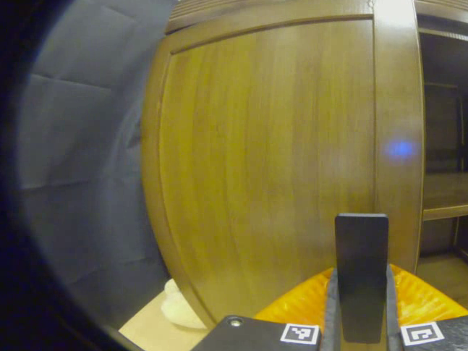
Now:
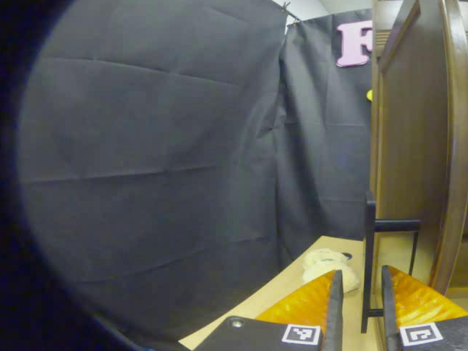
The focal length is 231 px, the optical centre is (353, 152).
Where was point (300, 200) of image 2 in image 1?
hidden
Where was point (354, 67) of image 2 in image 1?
hidden
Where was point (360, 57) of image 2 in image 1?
hidden
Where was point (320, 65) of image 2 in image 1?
hidden
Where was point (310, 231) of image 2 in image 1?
hidden
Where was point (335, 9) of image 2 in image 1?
hidden
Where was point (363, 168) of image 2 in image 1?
hidden
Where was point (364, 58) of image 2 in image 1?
hidden
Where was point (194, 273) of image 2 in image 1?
out of view
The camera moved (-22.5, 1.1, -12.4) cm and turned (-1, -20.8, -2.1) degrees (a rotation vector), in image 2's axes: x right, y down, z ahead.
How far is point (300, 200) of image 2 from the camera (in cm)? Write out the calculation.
In image 1: hidden, so can't triangulate
Depth ≈ 122.6 cm
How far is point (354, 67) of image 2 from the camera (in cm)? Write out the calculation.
In image 1: hidden, so can't triangulate
Depth ≈ 120.2 cm
